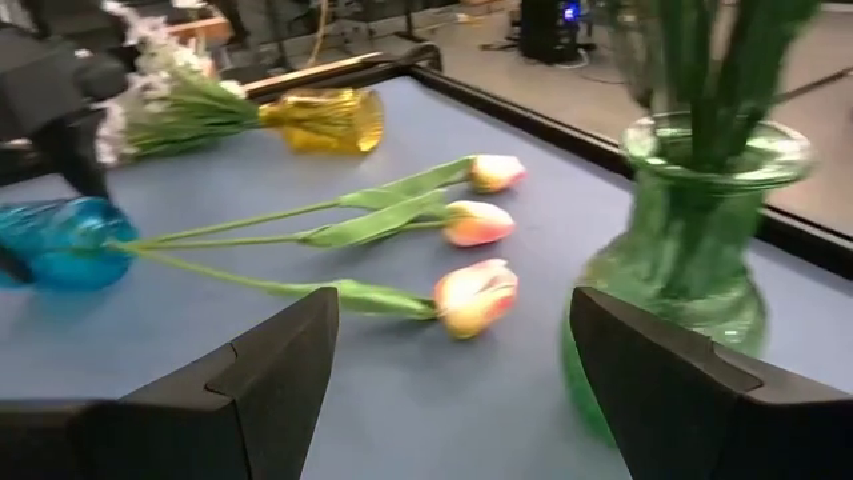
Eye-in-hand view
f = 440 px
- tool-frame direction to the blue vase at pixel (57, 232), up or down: Down
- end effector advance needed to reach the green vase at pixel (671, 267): 3.2 centimetres
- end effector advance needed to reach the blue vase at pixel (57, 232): 16.0 centimetres
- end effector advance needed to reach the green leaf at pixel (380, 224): 19.8 centimetres
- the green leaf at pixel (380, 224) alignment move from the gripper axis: Left: 4.2 centimetres, down: 4.6 centimetres
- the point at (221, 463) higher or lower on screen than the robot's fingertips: Lower
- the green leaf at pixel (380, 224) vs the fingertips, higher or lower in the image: Higher
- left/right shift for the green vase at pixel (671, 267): Right: 6.9 centimetres
